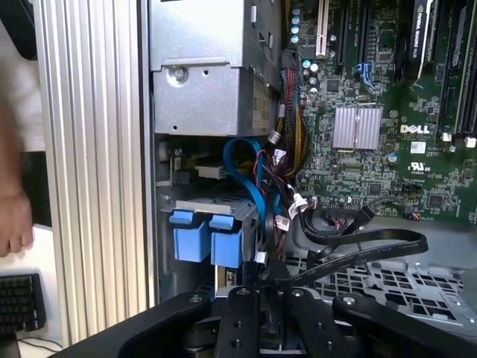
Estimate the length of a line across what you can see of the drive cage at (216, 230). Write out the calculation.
Physical span ≈ 6.8 cm
Endpoints: (173, 241), (257, 221)
Span in pixels = sqrt((257 - 173)^2 + (241 - 221)^2) = 86 px
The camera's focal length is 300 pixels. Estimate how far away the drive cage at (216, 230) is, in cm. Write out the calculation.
Distance from the camera = focal length * physical span / span in pixels = 300 * 6.8 / 86 = 23.7 cm
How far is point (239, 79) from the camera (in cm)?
18.9
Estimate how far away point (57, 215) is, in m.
0.467
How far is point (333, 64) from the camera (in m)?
0.300
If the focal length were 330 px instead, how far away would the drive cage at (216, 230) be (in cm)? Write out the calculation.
Distance from the camera = focal length * physical span / span in pixels = 330 * 6.8 / 86 = 26.1 cm
